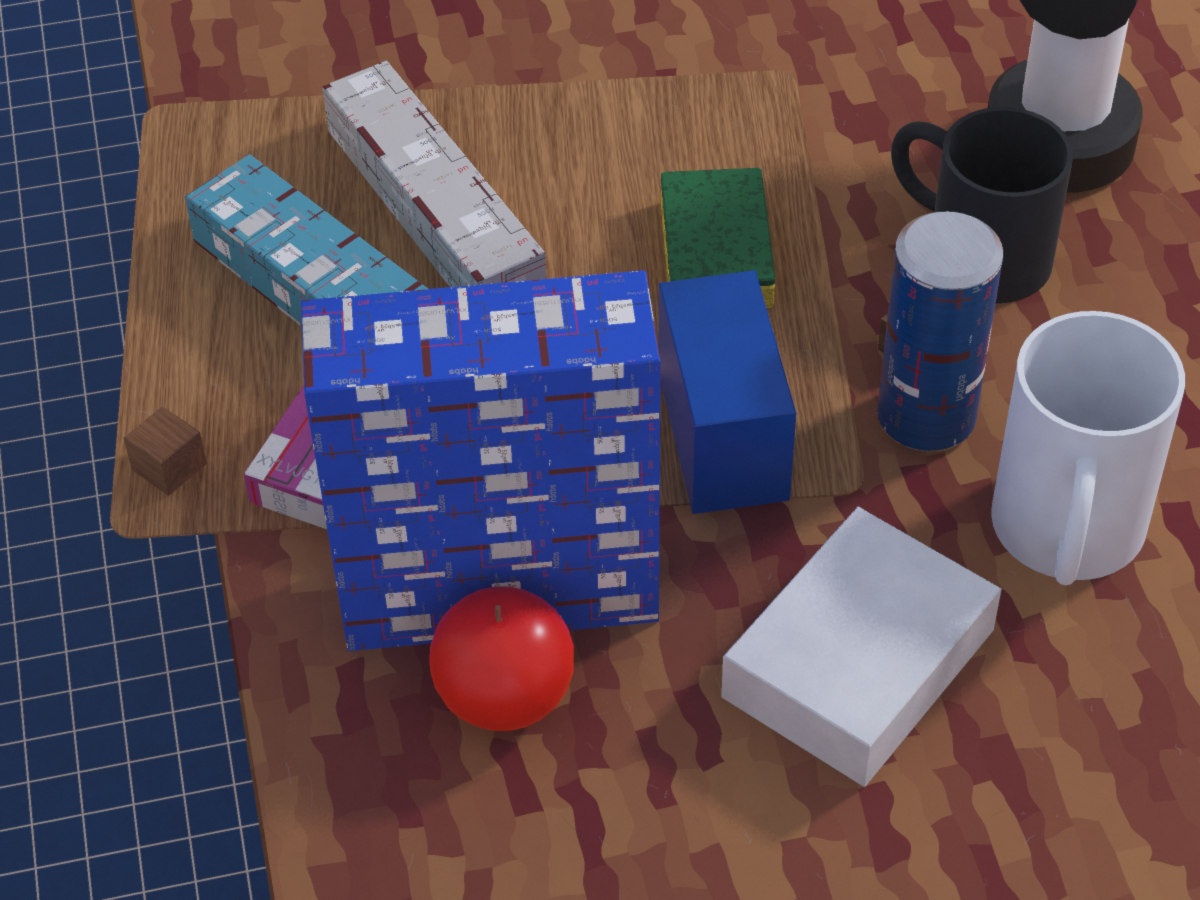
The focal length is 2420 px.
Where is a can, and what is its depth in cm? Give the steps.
Pixel: (938, 330)
Edges: (887, 324), (989, 338)
Size in pixels = √((989 − 887)² + (338 − 324)²) = 103 px
Physical size ≈ 5.2 cm
Depth = focal length × physical size ÷ size in pixels = 2420 × 5.2 ÷ 103 = 122.2 cm
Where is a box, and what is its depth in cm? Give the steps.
Pixel: (860, 645)
Edges: (782, 735), (934, 550)
Size in pixels = √((934 − 782)² + (735 − 550)²) = 239 px
Physical size ≈ 12.1 cm
Depth = focal length × physical size ÷ size in pixels = 2420 × 12.1 ÷ 239 = 122.5 cm
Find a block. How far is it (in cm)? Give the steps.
Pixel: (165, 450)
Edges: (137, 473), (192, 427)
Size in pixels = √((192 − 137)² + (473 − 427)²) = 72 px
Physical size ≈ 4.0 cm
Depth = focal length × physical size ÷ size in pixels = 2420 × 4.0 ÷ 72 = 134.4 cm
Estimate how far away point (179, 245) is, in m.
1.39
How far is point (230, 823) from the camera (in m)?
2.06
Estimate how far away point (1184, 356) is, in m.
1.32
